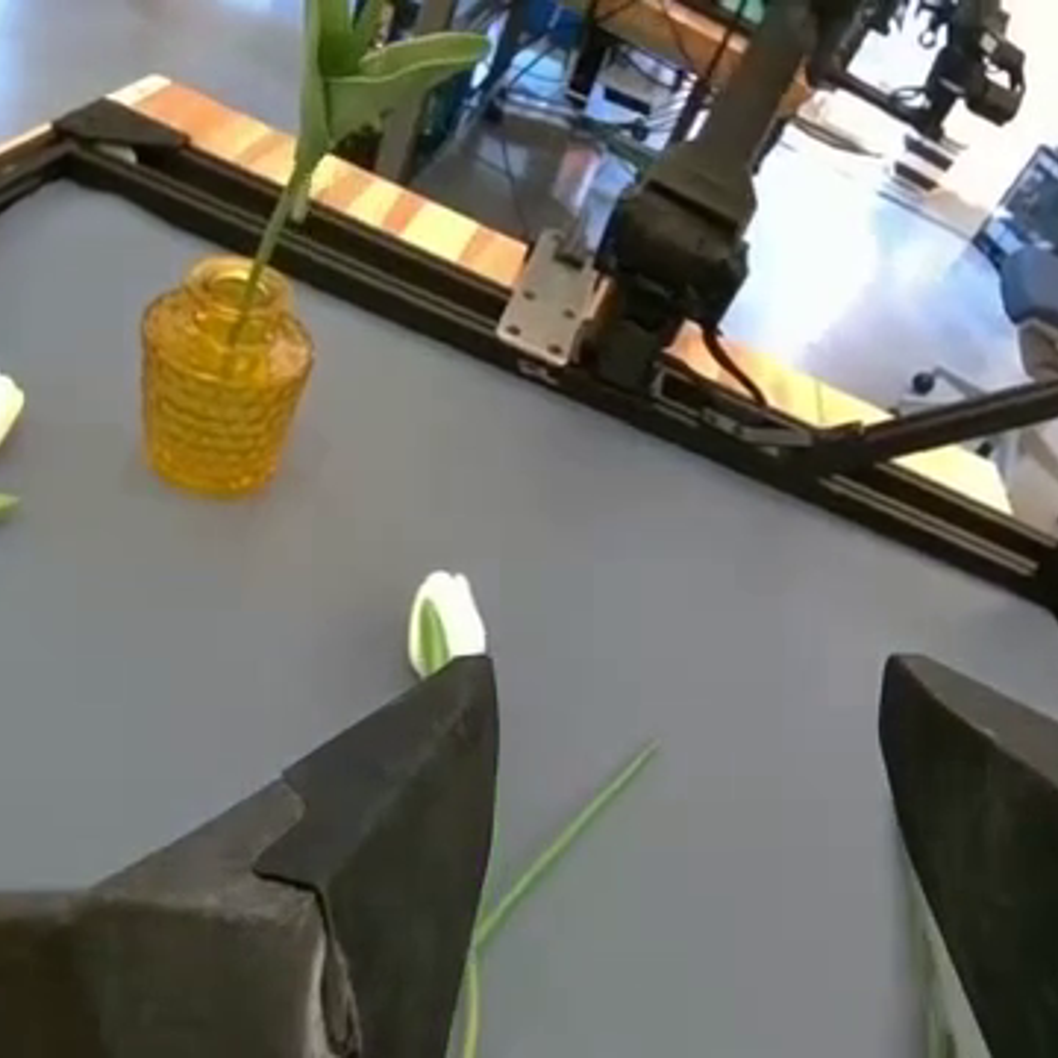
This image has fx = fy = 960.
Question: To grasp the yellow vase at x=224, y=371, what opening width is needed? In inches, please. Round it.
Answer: 3 inches

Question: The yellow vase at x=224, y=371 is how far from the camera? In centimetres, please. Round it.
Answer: 41 centimetres

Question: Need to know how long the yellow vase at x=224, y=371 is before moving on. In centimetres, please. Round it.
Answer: 11 centimetres

